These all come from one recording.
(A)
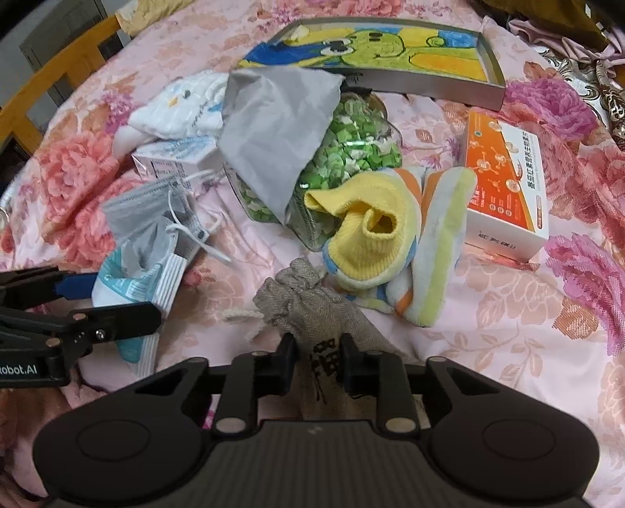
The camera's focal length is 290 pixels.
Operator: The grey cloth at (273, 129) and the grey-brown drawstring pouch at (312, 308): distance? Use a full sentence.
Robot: The estimated distance from the grey-brown drawstring pouch at (312, 308) to the grey cloth at (273, 129) is 13.4 centimetres.
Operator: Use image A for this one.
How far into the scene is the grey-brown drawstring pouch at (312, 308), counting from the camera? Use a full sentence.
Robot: The grey-brown drawstring pouch at (312, 308) is at a depth of 14.0 centimetres.
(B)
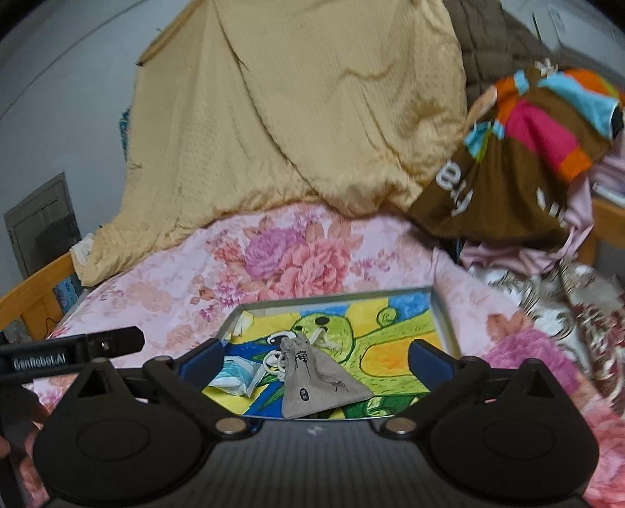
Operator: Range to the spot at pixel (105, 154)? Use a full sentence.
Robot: Measured from the camera, the spot at pixel (105, 154) is 102.0 centimetres away.
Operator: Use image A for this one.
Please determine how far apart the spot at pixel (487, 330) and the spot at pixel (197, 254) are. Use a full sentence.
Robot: The distance from the spot at pixel (487, 330) to the spot at pixel (197, 254) is 22.2 centimetres.
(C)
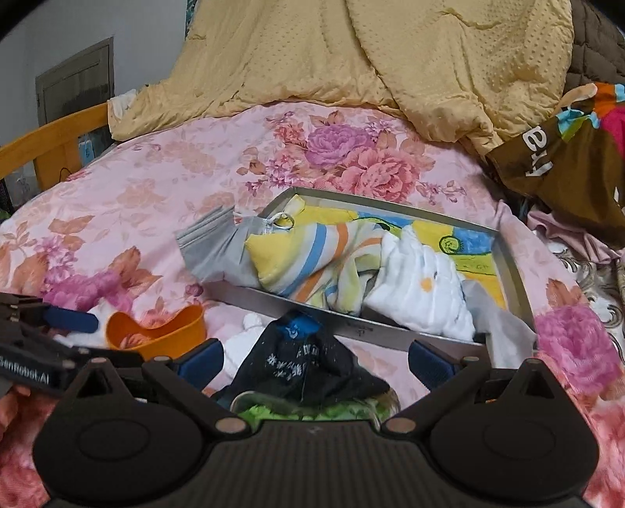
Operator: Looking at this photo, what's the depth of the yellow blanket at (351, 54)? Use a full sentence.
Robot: The distance from the camera to the yellow blanket at (351, 54) is 57.9 centimetres.
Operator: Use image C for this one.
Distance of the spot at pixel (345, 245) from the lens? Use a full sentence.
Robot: The distance between the lens and the spot at pixel (345, 245) is 28.5 centimetres.
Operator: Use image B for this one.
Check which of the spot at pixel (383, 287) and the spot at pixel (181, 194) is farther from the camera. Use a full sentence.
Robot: Of the spot at pixel (383, 287) and the spot at pixel (181, 194), the one sitting further away is the spot at pixel (181, 194).
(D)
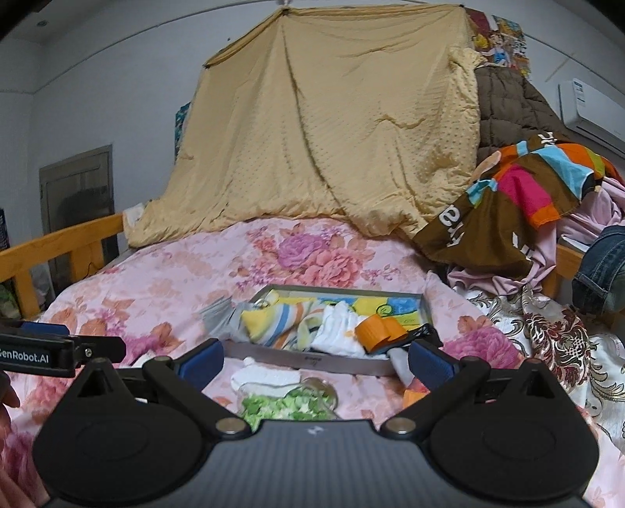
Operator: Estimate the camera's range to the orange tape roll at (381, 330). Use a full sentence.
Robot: In camera coordinates, the orange tape roll at (381, 330) has a depth of 38.5 centimetres.
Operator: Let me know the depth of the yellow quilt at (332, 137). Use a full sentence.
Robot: In camera coordinates, the yellow quilt at (332, 137) has a depth of 95.2 centimetres.
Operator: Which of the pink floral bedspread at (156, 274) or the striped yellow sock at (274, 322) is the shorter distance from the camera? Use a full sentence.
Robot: For the pink floral bedspread at (156, 274) versus the striped yellow sock at (274, 322), closer to the camera is the striped yellow sock.
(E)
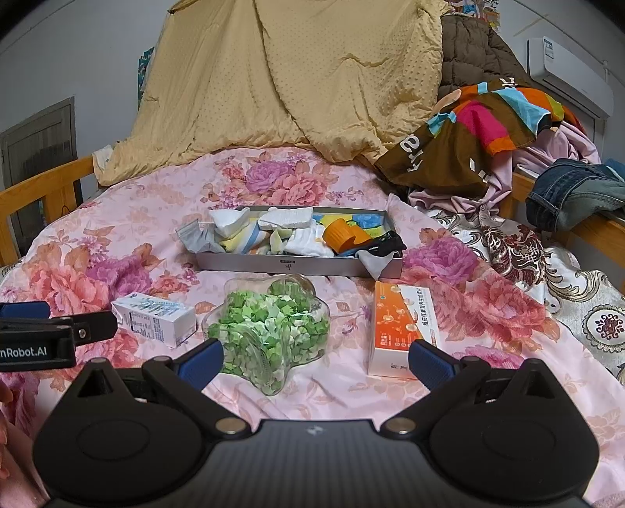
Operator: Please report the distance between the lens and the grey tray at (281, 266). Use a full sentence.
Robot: The depth at the grey tray at (281, 266) is 45.8 centimetres.
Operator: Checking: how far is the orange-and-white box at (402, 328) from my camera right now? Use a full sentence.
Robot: The camera is separated from the orange-and-white box at (402, 328) by 30.7 centimetres.
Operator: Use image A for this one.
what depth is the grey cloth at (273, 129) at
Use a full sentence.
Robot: The depth at the grey cloth at (273, 129) is 19.0 centimetres.
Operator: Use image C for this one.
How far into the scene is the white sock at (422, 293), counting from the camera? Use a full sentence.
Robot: The distance between the lens and the white sock at (422, 293) is 23.6 centimetres.
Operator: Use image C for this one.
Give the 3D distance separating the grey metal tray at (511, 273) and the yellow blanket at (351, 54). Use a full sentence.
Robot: The grey metal tray at (511, 273) and the yellow blanket at (351, 54) are 63.0 centimetres apart.
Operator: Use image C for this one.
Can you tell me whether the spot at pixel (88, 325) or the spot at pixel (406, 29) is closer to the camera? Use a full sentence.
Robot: Of the spot at pixel (88, 325) and the spot at pixel (406, 29), the one in front from the camera's view is the spot at pixel (88, 325).
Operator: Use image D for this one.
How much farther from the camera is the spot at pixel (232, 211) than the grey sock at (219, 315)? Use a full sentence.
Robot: The extra depth of the spot at pixel (232, 211) over the grey sock at (219, 315) is 41.2 centimetres.
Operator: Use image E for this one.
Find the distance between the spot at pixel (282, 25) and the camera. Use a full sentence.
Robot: Seen from the camera, the spot at pixel (282, 25) lies at a depth of 82.9 centimetres.
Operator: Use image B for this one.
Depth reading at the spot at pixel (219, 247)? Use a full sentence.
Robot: The range from the camera to the spot at pixel (219, 247) is 61.7 centimetres.
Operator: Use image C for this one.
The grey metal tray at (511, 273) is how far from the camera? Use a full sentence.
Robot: The grey metal tray at (511, 273) lies at roughly 32.2 centimetres from the camera.
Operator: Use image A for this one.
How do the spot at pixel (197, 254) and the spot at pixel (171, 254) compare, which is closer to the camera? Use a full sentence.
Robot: Between the spot at pixel (197, 254) and the spot at pixel (171, 254), the lens is nearest to the spot at pixel (171, 254).
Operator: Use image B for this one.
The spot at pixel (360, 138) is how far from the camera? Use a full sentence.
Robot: The estimated depth of the spot at pixel (360, 138) from the camera is 73.5 centimetres.
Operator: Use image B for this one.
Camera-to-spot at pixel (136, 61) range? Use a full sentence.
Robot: Seen from the camera, the spot at pixel (136, 61) lies at a depth of 81.8 centimetres.
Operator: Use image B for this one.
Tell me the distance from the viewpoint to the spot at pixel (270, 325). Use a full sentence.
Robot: The camera is separated from the spot at pixel (270, 325) by 49.8 centimetres.
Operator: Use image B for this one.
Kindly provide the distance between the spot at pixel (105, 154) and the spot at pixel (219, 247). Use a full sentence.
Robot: The distance of the spot at pixel (105, 154) from the spot at pixel (219, 247) is about 101.5 centimetres.
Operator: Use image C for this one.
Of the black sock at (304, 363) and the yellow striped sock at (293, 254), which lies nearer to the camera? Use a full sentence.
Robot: In the comparison between the black sock at (304, 363) and the yellow striped sock at (293, 254), the closer to the camera is the black sock.
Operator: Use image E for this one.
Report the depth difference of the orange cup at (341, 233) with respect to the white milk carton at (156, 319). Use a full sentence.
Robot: The front-to-back separation from the white milk carton at (156, 319) back to the orange cup at (341, 233) is 13.5 centimetres.
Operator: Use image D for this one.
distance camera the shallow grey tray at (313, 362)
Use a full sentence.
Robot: Relative to the camera, the shallow grey tray at (313, 362) sits at a depth of 40.8 centimetres.
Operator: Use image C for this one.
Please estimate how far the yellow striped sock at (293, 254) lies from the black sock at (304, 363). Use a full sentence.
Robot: The straight-line distance between the yellow striped sock at (293, 254) and the black sock at (304, 363) is 10.2 centimetres.
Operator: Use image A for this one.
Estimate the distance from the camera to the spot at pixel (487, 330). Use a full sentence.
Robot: Looking through the camera, the spot at pixel (487, 330) is about 16.7 centimetres away.
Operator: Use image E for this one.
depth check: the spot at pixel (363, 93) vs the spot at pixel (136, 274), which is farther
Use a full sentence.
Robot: Of the spot at pixel (363, 93) and the spot at pixel (136, 274), the one with the larger depth is the spot at pixel (363, 93).
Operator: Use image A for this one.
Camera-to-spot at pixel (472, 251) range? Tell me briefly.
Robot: The spot at pixel (472, 251) sits 20.2 centimetres from the camera.
